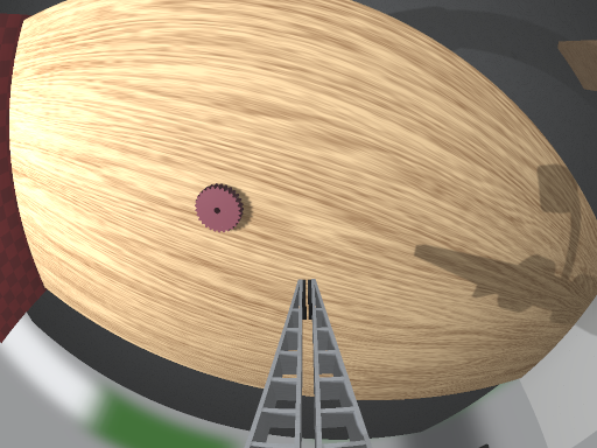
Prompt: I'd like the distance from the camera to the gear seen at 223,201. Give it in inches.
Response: Approximately 8.8 inches.

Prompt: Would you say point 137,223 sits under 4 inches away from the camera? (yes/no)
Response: No.

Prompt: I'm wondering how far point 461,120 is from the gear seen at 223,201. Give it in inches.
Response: Approximately 10.1 inches.

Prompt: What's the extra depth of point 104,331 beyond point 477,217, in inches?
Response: Approximately 60.0 inches.

